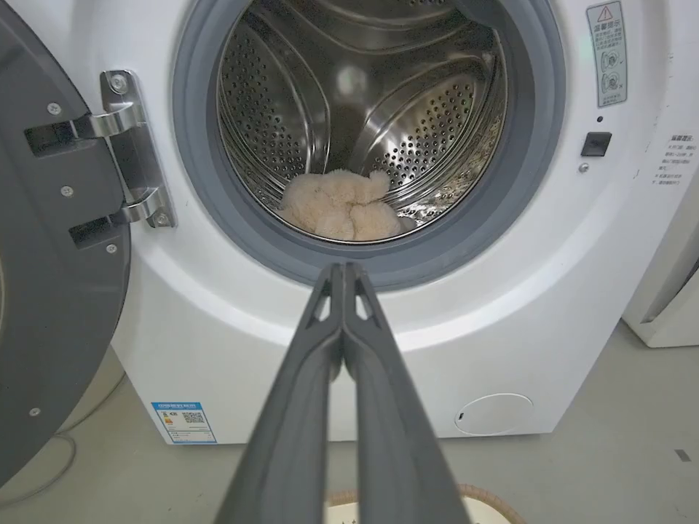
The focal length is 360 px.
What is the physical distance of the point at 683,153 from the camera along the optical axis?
1.000 ft

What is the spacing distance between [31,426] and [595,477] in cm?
71.8

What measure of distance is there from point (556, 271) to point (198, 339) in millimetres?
410

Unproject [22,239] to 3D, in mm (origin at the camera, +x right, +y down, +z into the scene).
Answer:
(-231, -16, 245)

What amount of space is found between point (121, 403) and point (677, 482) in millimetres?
936

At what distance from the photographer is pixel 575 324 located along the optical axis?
0.423m

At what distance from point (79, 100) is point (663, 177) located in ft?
1.614

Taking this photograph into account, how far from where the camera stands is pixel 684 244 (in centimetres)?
62.5

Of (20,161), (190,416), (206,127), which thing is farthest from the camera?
(190,416)

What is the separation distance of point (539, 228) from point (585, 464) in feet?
1.427

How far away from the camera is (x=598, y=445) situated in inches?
22.76

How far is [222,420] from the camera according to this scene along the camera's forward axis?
1.702ft

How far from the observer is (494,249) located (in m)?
0.384

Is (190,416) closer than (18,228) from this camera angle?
No

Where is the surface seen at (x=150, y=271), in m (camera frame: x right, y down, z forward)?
(-0.204, 0.010, 0.364)

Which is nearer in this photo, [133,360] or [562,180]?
[562,180]

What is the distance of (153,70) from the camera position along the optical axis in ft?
0.917

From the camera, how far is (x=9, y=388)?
0.272 metres

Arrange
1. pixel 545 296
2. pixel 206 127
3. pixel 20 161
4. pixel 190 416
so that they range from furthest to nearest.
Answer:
pixel 190 416 → pixel 545 296 → pixel 206 127 → pixel 20 161

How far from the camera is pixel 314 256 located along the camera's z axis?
0.421 meters

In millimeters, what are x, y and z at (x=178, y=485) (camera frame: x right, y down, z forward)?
(-257, 337, 537)

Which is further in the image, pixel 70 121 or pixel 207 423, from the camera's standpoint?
pixel 207 423

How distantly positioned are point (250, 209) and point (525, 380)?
42.3 centimetres
